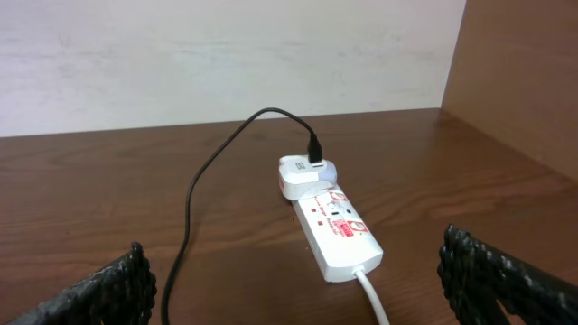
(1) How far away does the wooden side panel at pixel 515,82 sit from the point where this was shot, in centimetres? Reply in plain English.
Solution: Looking through the camera, the wooden side panel at pixel 515,82 is about 52.6 cm away.
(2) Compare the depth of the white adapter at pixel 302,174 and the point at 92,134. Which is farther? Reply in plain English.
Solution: Ranking the white adapter at pixel 302,174 and the point at 92,134 by depth, the farther comes out as the point at 92,134.
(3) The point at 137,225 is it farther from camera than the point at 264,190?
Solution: no
